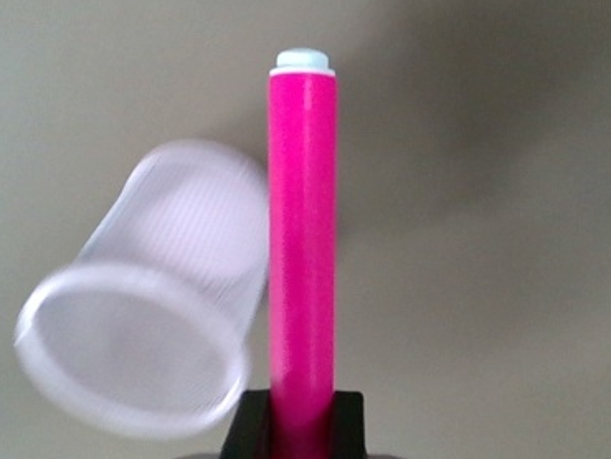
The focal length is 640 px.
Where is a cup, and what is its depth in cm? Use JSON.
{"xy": [131, 335], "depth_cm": 29.8}
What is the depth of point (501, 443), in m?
0.400
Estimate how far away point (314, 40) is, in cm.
26.1
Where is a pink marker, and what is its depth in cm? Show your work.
Location: (304, 88)
Opposite edges: (271, 262), (334, 262)
Span in the image = 334 - 271 = 63 px
Physical span ~ 1.3 cm
Distance from the camera = focal length * physical span / span in the image = 640 * 1.3 / 63 = 13.2 cm
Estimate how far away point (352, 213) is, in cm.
31.0
